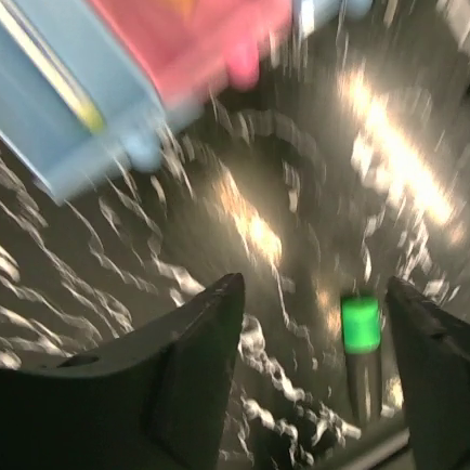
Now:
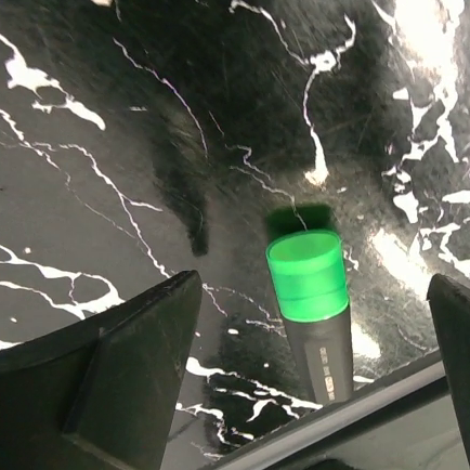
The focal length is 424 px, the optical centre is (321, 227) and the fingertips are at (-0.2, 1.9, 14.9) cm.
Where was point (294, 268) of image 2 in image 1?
[355, 316]
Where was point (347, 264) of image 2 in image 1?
[378, 323]
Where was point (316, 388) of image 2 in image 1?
[360, 408]
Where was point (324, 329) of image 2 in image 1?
[367, 358]
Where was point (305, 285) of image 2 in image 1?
[359, 329]
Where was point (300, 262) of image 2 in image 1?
[358, 312]
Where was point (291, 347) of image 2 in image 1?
[348, 374]
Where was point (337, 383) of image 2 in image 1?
[372, 408]
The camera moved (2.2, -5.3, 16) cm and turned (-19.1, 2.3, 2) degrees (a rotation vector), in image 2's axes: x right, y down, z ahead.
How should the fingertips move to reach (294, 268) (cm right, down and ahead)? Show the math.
Match in image 1: (355, 316)
Lens distortion: small
With the camera's turn undone = (355, 316) rotated by (19.1, -2.3, -2) degrees = (338, 172)
Disparity in y = 172 - 268 = -96 px
Pixels from centre = 172 - 227 = -55 px
Depth = (focal length * move down - pixels from centre * move ahead) / disparity = (424 * (-5.3) - (-55) * 16) / (-96) = (-2247.2 - (-880)) / (-96) = -1367.2 / (-96) = 14.2 cm
Right of the camera = (x - centre x) * depth / focal length = (294 - 321) * 14.2 / 424 = -0.9 cm
Down from the camera = (y - centre y) * depth / focal length = (268 - 227) * 14.2 / 424 = 1.4 cm
From the fingertips = (right, down, depth) - fingertips = (-0.9, 1.4, 14.2) - (-0.2, 1.9, 14.9) = (-0.7, -0.5, -0.7) cm
Between the fingers? yes
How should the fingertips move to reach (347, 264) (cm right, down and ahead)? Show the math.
Match in image 1: (378, 323)
Lens distortion: small
With the camera's turn undone = (378, 323) rotated by (19.1, -2.3, -2) degrees = (361, 178)
Disparity in y = 178 - 264 = -86 px
Pixels from centre = 178 - 227 = -49 px
Depth = (focal length * move down - pixels from centre * move ahead) / disparity = (424 * (-5.3) - (-49) * 16) / (-86) = (-2247.2 - (-784)) / (-86) = -1463.2 / (-86) = 17.0 cm
Right of the camera = (x - centre x) * depth / focal length = (347 - 321) * 17.0 / 424 = 1.0 cm
Down from the camera = (y - centre y) * depth / focal length = (264 - 227) * 17.0 / 424 = 1.5 cm
From the fingertips = (right, down, depth) - fingertips = (1.0, 1.5, 17.0) - (-0.2, 1.9, 14.9) = (1.2, -0.4, 2.1) cm
Between the fingers? no
